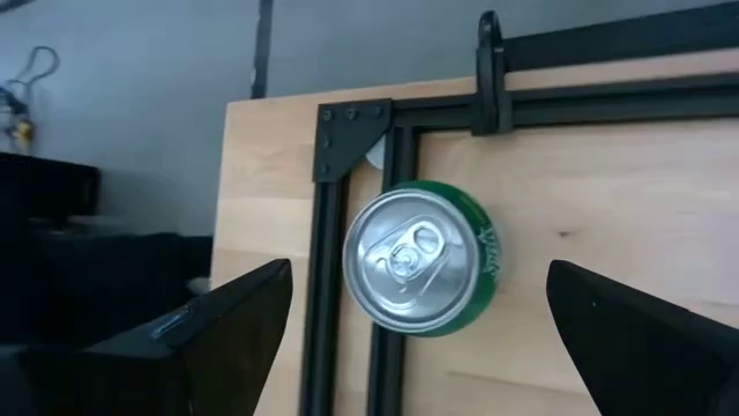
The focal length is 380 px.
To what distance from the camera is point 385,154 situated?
0.887 feet

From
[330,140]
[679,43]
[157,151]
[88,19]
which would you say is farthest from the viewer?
[88,19]

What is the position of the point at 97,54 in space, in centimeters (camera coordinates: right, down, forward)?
(-150.0, -85.9, 201.6)

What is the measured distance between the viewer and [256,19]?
151.7 cm

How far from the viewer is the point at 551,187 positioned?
0.241 m

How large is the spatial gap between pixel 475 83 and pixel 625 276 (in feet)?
0.502

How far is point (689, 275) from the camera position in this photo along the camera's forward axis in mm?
207

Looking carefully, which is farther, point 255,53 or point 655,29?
point 255,53

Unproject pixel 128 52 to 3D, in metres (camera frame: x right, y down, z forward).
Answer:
(-1.243, -0.814, 1.885)

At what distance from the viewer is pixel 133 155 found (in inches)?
70.27

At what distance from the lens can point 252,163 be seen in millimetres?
343

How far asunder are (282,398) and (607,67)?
335 mm

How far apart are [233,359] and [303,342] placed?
23.6 cm

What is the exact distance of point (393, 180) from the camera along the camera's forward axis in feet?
0.889

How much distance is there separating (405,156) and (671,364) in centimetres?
21.4

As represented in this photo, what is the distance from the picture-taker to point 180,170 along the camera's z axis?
162.5cm

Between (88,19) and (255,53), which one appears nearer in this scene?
(255,53)

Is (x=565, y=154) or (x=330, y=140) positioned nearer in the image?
(x=565, y=154)

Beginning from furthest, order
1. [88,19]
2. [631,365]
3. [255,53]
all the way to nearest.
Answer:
[88,19] → [255,53] → [631,365]

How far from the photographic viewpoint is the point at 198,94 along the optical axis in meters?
1.619

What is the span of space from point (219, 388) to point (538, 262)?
21.8 cm

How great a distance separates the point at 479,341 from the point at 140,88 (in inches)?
82.26

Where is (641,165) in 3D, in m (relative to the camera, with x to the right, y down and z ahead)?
(0.160, -0.028, 0.220)
